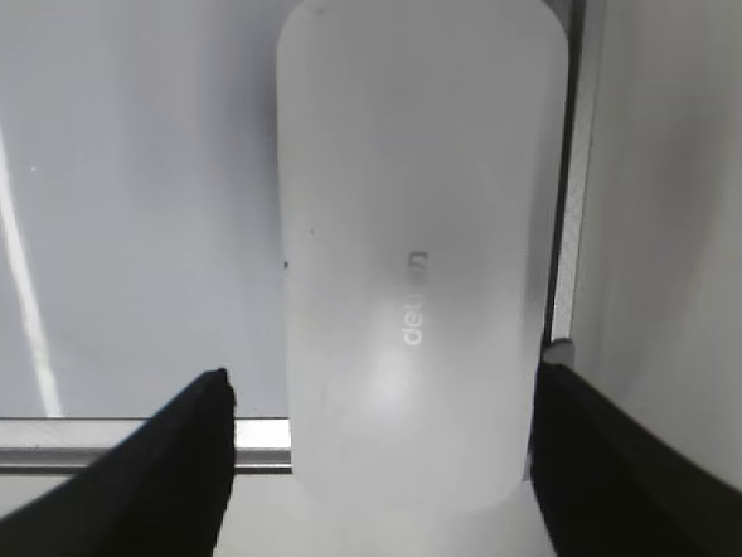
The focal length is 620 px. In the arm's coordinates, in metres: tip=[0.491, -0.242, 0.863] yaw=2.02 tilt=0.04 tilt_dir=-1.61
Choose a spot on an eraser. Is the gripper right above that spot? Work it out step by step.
Eraser: at (410, 252)
Going straight down, the gripper lands at: (383, 320)
Offset right in the image ≈ 0.006 m
Offset up in the image ≈ 0.018 m
Image right, in the arm's axes = (cos(yaw), sin(yaw)) = (cos(2.02), sin(2.02)) = (-0.434, 0.901)
Image up, in the arm's axes = (-sin(yaw), cos(yaw)) = (-0.901, -0.434)
Move = offset right · image right + offset up · image up = 0.006 · (-0.434, 0.901) + 0.018 · (-0.901, -0.434) = (-0.019, -0.002) m
New position = tip + move = (0.491, -0.242) + (-0.019, -0.002) = (0.472, -0.244) m
Distance to move = √((-0.019)² + (-0.002)²) = 0.019 m
Lined up (within 0.02 m)? 0.019 < 0.02, so yes
